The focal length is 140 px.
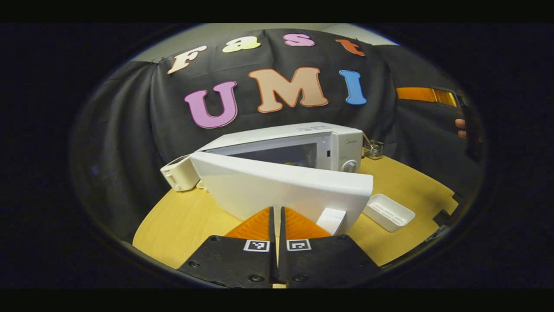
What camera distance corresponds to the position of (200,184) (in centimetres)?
57.8

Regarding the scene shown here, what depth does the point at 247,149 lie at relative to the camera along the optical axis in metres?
0.299

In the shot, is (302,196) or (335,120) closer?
(302,196)

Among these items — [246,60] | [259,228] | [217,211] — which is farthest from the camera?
[246,60]

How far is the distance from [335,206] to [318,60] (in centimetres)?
78.8

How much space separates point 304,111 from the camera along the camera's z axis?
2.094 ft

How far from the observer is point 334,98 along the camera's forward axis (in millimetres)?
626

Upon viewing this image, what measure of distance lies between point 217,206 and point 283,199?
1.155ft

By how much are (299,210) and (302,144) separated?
0.194 meters

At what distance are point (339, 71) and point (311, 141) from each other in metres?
0.632

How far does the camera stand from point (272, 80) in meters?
0.561

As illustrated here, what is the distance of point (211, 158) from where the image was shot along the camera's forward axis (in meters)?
0.217

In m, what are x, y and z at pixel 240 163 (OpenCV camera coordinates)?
(-0.049, 0.007, 0.182)

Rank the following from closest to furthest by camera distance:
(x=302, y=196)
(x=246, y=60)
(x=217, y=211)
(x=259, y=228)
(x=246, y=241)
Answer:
(x=246, y=241) < (x=259, y=228) < (x=302, y=196) < (x=217, y=211) < (x=246, y=60)

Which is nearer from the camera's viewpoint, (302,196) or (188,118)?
(302,196)

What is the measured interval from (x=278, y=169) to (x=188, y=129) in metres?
0.683

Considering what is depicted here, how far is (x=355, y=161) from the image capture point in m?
0.308

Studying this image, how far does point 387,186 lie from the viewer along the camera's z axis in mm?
356

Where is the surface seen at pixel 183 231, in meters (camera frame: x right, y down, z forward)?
(-0.279, 0.247, 0.285)

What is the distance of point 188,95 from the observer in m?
0.542

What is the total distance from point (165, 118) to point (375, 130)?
46.34 inches

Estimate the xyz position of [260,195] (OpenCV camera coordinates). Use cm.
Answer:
(-2.2, 5.5, 17.5)

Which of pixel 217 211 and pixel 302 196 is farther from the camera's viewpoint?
pixel 217 211
